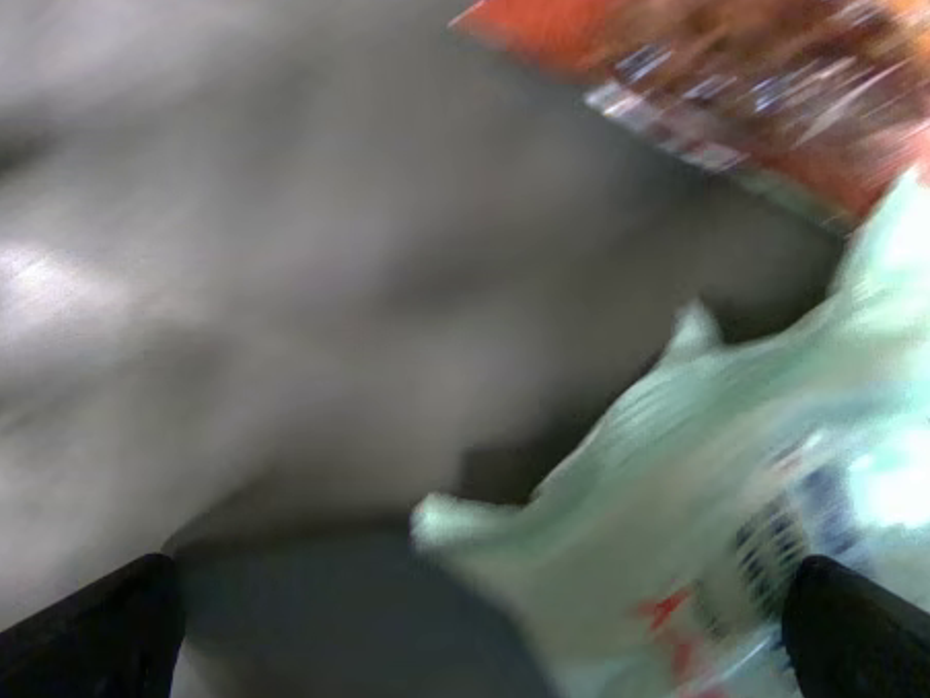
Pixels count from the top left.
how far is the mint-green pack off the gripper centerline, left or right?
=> 0.042 meters right.
